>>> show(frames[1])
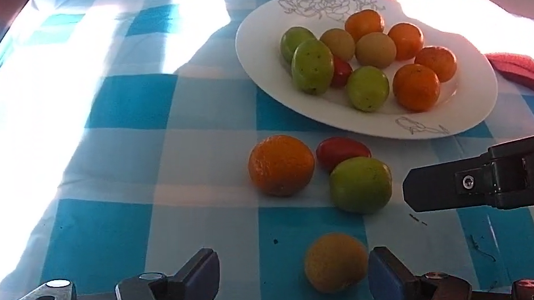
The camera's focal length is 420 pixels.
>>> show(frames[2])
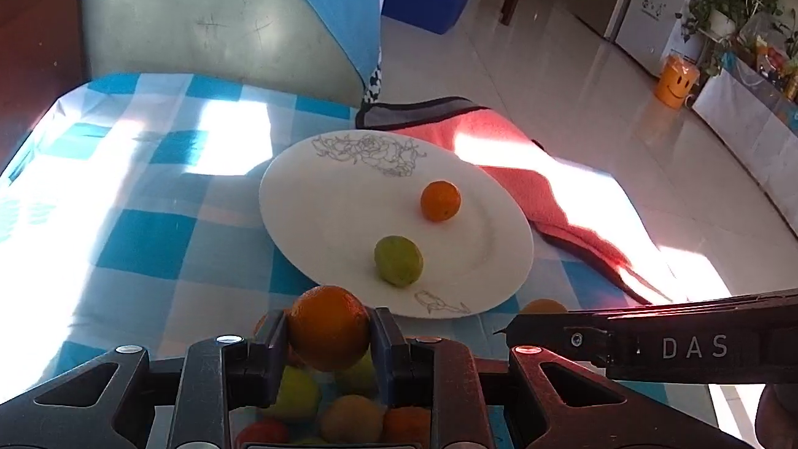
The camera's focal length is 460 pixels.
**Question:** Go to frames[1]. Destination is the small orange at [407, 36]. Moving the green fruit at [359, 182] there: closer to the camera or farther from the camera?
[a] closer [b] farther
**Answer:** b

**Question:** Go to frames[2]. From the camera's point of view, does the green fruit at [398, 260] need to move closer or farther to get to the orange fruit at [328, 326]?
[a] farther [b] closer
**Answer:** b

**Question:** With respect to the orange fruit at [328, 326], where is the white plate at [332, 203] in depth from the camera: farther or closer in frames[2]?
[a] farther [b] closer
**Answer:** a

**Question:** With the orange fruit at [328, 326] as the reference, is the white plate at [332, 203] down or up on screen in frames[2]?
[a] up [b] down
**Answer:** a

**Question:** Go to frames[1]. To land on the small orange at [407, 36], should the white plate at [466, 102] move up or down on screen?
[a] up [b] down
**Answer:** a

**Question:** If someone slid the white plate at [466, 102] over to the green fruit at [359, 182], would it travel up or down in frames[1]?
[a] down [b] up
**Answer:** a

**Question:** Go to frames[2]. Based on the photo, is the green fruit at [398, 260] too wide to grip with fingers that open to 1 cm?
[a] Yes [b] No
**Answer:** a

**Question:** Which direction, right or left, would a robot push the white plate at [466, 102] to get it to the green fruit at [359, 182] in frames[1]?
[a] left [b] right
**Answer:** a

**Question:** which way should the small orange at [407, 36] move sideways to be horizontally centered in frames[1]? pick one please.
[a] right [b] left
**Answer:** b

